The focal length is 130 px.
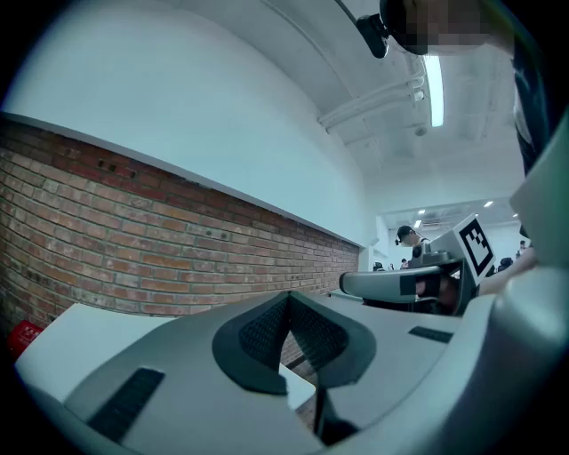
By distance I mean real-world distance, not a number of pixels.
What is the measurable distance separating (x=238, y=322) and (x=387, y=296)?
133 millimetres

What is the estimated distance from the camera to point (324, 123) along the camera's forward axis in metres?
1.437

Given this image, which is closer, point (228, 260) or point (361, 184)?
point (228, 260)

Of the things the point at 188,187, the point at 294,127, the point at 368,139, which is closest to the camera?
the point at 188,187

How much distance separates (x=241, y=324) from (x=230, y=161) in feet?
2.368

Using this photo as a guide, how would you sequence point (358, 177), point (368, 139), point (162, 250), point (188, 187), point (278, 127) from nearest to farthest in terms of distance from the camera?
point (162, 250) → point (188, 187) → point (278, 127) → point (368, 139) → point (358, 177)

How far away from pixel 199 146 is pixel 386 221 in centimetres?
630.3

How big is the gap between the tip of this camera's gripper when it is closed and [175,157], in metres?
0.662

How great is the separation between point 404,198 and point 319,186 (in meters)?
2.083

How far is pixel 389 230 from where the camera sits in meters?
5.299

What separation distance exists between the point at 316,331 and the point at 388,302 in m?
0.103

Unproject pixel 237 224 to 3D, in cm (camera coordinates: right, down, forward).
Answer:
(-28.7, -0.9, 77.4)

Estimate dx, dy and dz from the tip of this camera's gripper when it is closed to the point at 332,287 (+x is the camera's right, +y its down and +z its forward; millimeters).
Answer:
(584, 725, 1439)

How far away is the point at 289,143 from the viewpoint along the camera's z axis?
96.2 cm

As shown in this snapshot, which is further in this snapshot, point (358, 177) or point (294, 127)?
point (358, 177)

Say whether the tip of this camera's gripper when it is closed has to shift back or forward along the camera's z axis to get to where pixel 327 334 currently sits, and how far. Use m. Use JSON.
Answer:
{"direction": "back", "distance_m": 0.046}

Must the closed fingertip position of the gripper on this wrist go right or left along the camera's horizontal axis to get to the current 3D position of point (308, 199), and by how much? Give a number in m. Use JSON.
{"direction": "right", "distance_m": 0.181}

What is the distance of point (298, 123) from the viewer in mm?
1088

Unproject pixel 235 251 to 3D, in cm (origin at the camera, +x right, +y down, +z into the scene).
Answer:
(-29.5, 15.3, 74.5)

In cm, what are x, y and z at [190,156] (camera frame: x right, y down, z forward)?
(-41.7, -30.3, 47.7)

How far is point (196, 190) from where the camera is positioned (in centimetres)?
61.6

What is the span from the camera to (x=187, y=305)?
0.517 meters

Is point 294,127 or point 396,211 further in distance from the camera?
point 396,211

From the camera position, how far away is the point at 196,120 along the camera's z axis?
1.580 ft

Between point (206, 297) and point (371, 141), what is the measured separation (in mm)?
2940

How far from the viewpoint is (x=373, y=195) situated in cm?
249.4

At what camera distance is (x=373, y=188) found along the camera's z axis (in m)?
2.517
